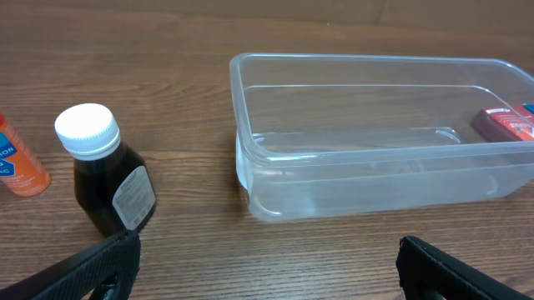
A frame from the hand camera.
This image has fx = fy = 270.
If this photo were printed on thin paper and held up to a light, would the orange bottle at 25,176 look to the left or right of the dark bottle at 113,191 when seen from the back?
right
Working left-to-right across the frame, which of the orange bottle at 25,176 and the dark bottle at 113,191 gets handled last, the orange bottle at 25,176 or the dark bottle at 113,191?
the dark bottle
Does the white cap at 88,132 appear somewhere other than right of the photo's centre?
yes
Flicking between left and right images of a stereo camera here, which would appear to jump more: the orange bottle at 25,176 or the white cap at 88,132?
the white cap
